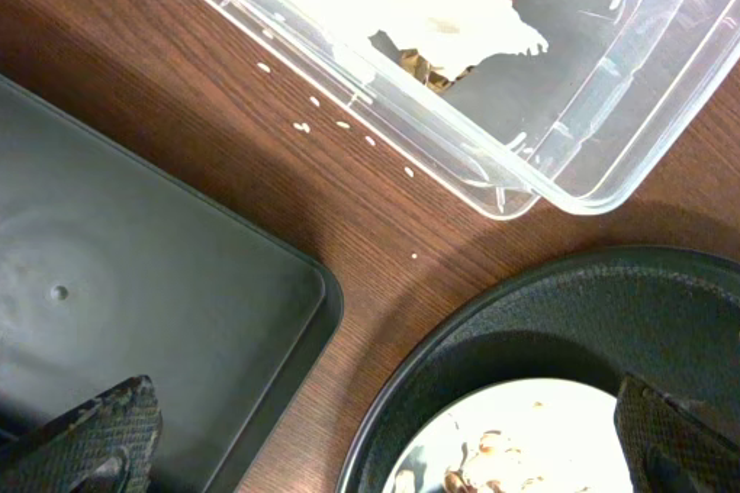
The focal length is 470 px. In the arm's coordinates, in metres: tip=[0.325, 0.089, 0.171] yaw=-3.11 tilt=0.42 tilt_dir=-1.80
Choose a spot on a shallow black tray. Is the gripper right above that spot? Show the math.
Shallow black tray: pixel (646, 312)
Spot straight below the gripper: (353, 273)
Gap right in the image ~ 0.183 m
Gap up in the image ~ -0.025 m
Image right, in the arm's axes = (cos(yaw), sin(yaw)) = (cos(-3.11), sin(-3.11)) = (-1.000, -0.032)
Image up, in the arm's axes = (-sin(yaw), cos(yaw)) = (0.032, -1.000)
Move = gap right * image right + gap up * image up = 0.183 * (-1.000, -0.032) + (-0.025) * (0.032, -1.000) = (-0.184, 0.019) m
Goal = tip + move = (0.325, 0.089) + (-0.184, 0.019) = (0.141, 0.108) m
Length of the move = sqrt((-0.184)**2 + 0.019**2) = 0.185 m
Lined up (within 0.02 m)? 0.185 >= 0.02, so no
